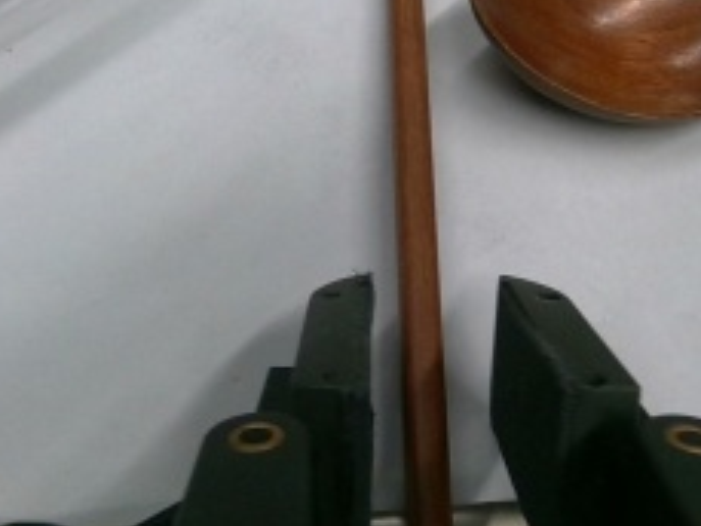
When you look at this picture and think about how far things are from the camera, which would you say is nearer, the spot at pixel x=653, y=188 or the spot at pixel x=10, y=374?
spot at pixel x=10, y=374
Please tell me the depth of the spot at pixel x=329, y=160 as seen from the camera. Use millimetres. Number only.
133
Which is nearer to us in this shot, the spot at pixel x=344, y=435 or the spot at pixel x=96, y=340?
spot at pixel x=344, y=435
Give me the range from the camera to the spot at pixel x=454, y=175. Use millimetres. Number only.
132
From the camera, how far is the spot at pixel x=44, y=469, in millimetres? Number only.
106
